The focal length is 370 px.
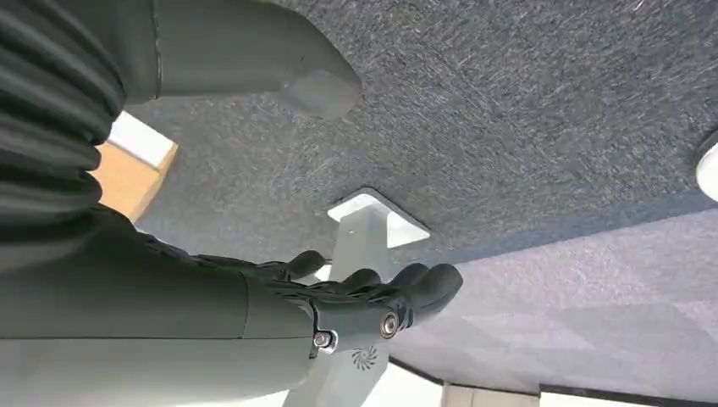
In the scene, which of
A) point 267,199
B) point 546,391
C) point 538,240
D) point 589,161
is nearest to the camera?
point 589,161

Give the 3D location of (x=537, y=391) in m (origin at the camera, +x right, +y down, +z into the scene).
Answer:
(1.233, 1.284, 2.519)

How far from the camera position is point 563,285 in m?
1.286

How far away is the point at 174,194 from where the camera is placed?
5.442 ft

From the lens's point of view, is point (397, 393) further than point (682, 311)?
Yes

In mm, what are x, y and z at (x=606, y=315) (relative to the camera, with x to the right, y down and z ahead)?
(930, 409, 1365)

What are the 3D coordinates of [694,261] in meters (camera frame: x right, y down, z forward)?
(0.916, 0.151, 0.992)

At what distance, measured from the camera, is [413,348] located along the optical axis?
252.6 centimetres

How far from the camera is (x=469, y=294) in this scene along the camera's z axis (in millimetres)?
1571

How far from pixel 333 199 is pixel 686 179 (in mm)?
942

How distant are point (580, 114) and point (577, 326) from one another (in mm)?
1133

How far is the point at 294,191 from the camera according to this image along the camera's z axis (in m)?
1.320

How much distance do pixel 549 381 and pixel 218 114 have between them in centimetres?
238.6

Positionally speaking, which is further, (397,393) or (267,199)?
(397,393)

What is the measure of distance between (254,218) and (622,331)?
1.578m

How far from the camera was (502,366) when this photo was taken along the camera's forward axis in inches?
89.25

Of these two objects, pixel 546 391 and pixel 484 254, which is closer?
pixel 484 254

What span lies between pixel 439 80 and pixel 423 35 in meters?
0.106

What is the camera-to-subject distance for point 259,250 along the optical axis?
6.305 ft

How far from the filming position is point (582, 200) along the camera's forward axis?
927mm

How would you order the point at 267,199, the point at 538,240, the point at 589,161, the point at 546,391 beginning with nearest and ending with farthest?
the point at 589,161, the point at 538,240, the point at 267,199, the point at 546,391

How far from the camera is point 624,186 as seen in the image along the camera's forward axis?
2.791ft

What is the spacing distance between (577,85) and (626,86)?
0.268ft
